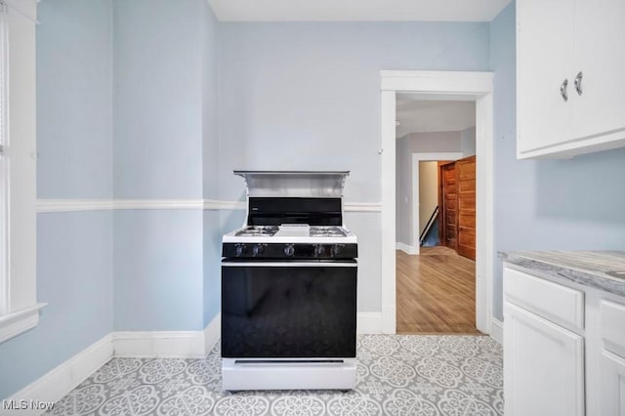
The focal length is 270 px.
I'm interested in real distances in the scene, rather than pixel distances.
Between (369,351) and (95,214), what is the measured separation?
2131mm

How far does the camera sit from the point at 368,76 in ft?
7.56

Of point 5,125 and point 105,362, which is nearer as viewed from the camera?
point 5,125

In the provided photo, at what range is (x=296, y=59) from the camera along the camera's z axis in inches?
91.0

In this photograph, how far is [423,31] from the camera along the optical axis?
2305 mm

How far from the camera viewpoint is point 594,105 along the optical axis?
1082 mm

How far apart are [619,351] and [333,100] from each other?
214 cm

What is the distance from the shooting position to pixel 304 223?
2088 millimetres

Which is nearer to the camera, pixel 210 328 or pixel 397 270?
pixel 210 328

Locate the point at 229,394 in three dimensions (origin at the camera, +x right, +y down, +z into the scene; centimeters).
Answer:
(-48, 107, 157)

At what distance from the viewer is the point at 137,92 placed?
1947 mm

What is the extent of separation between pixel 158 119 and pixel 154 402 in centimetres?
178

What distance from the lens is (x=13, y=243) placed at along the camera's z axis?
1284 millimetres

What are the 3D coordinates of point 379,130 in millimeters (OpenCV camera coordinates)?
(566, -657, 2305)

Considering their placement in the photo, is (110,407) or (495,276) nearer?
(110,407)

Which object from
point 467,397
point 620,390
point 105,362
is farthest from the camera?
point 105,362

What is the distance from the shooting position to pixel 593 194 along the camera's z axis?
1.41 meters

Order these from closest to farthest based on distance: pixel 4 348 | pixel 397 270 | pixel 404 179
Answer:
pixel 4 348, pixel 397 270, pixel 404 179

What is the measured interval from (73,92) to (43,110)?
248mm

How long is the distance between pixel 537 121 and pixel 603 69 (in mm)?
326

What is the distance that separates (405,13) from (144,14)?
1981 millimetres

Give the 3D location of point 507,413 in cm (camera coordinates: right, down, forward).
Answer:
(85, 89, 118)

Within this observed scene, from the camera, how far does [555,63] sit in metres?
1.25
